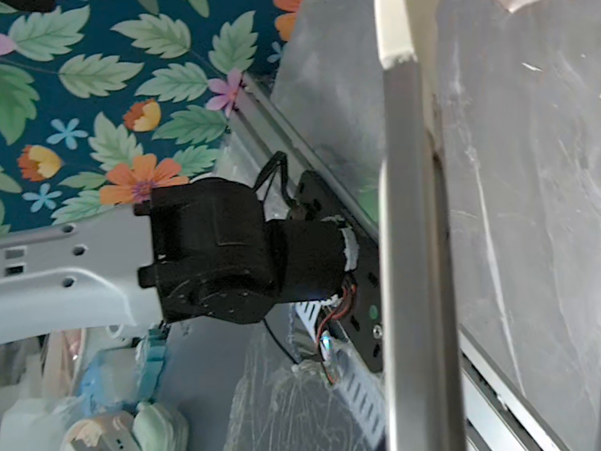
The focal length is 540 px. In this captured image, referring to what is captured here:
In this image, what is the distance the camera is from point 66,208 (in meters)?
0.761

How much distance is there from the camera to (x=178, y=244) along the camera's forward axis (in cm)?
41.6

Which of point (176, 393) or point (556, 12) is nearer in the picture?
point (556, 12)

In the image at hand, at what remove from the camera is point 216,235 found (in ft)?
1.355

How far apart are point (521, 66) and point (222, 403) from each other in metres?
0.502

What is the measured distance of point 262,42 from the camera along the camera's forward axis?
0.729m

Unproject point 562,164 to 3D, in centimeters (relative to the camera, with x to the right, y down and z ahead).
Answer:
(15.5, -3.2, 30.2)

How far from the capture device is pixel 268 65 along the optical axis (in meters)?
0.745

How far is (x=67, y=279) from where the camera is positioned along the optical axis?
0.410 m

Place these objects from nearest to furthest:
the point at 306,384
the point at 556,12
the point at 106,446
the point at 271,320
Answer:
the point at 556,12 < the point at 306,384 < the point at 271,320 < the point at 106,446

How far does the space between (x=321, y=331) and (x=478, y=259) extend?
192 millimetres

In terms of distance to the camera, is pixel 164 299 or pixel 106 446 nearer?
pixel 164 299

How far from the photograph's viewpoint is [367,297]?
45.6 centimetres

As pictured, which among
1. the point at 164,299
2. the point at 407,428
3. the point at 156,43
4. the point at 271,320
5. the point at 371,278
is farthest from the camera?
the point at 156,43

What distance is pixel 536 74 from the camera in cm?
32.1

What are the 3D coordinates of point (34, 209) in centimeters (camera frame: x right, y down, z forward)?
(-26.4, -2.6, 75.2)

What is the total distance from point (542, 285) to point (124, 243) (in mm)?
265

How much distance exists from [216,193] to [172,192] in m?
0.026

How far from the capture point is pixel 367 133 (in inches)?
19.46

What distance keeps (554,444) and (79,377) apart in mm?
782

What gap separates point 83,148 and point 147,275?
0.369 meters

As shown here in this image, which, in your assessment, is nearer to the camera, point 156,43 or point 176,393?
point 156,43

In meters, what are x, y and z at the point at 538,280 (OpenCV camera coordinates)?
(0.143, 0.035, 0.317)
